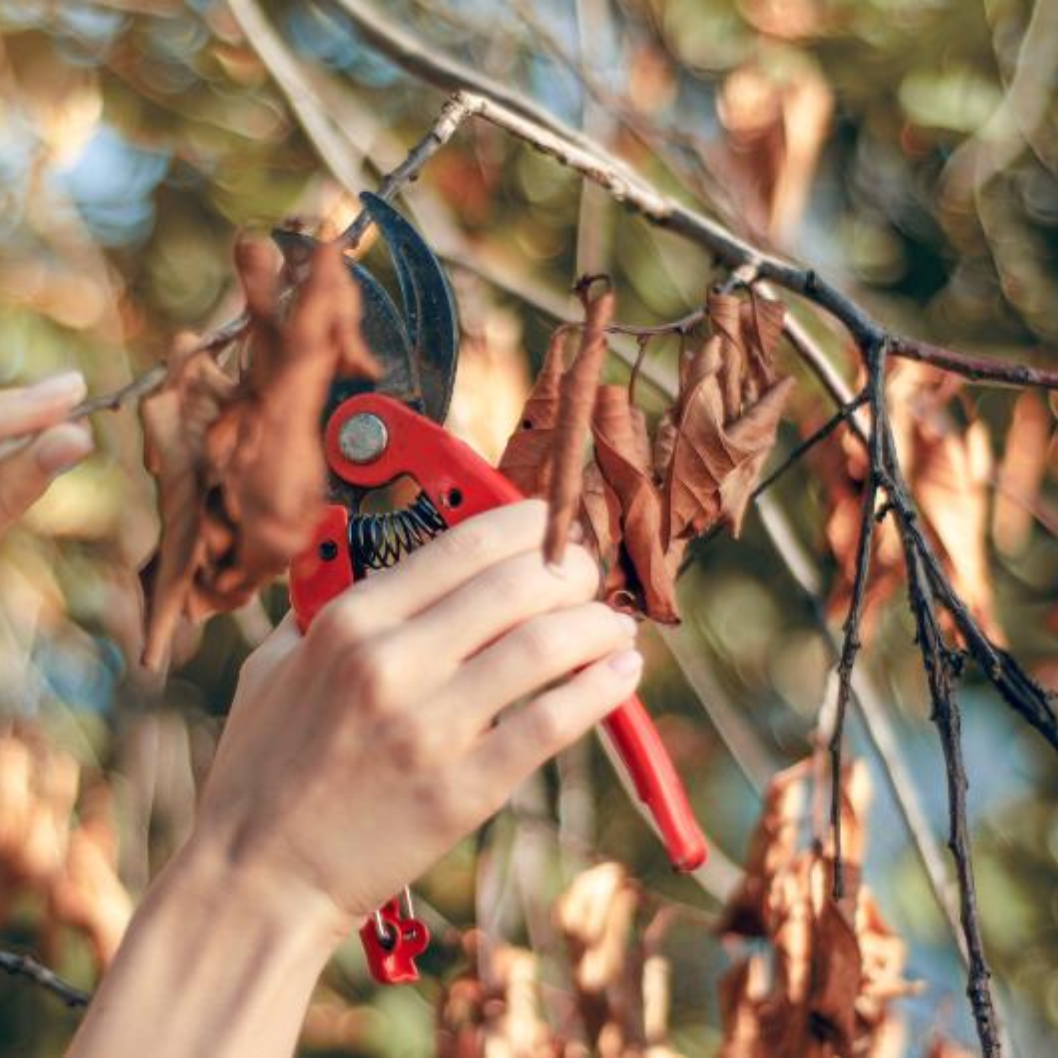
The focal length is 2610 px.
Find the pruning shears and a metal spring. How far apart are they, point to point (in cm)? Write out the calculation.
Pruning shears: pixel (442, 500), depth: about 63.3 cm
Metal spring: pixel (392, 533), depth: about 64.3 cm
Gap across the image: about 1.4 cm
Depth gap = 64.3 - 63.3 = 1.0 cm
Straight-line distance = sqrt(gap across the image^2 + depth gap^2) = sqrt(1.4^2 + 1.0^2) = 1.7 cm
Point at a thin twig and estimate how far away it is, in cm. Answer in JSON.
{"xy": [957, 795], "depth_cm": 64.7}
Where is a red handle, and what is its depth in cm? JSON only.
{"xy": [458, 506], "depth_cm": 63.0}
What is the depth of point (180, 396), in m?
0.565
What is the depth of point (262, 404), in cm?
54.1
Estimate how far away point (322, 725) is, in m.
0.583
